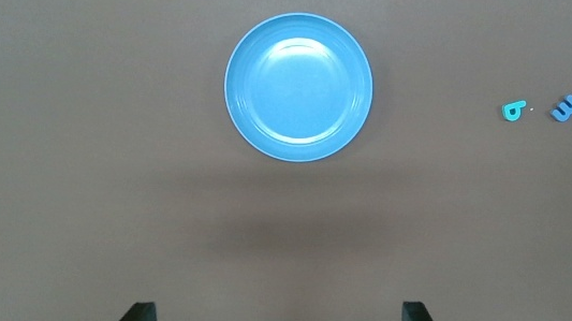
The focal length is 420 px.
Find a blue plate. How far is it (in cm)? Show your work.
Pixel: (298, 86)
Endpoints: (246, 35), (350, 139)
Size in the image = √((350 − 246)² + (139 − 35)²) = 147 px
Physical size ≈ 19.7 cm
Distance = focal length × physical size ÷ size in the image = 420 × 19.7 ÷ 147 = 56.3 cm
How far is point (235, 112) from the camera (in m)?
0.56
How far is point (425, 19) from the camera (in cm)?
56.5
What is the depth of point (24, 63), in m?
0.57
